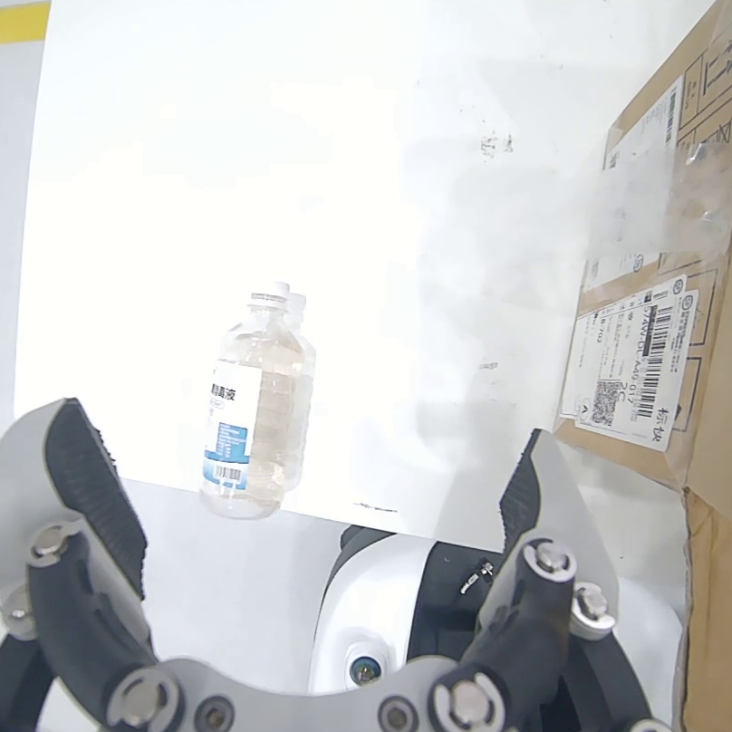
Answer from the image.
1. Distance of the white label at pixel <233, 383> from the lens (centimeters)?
The white label at pixel <233, 383> sits about 31.2 cm away.
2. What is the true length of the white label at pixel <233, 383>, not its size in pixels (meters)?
My estimate is 0.088 m.
